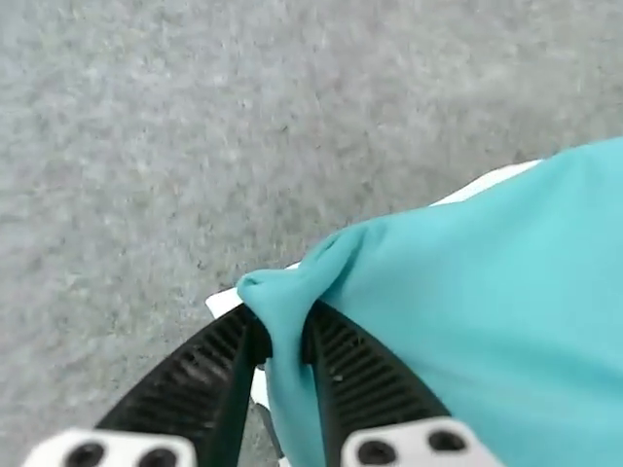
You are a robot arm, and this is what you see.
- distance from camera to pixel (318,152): 21.6 cm
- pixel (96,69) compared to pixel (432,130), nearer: Pixel (96,69)
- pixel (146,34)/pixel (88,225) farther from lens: Pixel (146,34)
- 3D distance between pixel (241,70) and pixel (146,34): 4.6 cm
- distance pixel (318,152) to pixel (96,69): 10.5 cm
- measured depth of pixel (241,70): 21.5 cm
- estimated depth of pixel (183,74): 20.5 cm
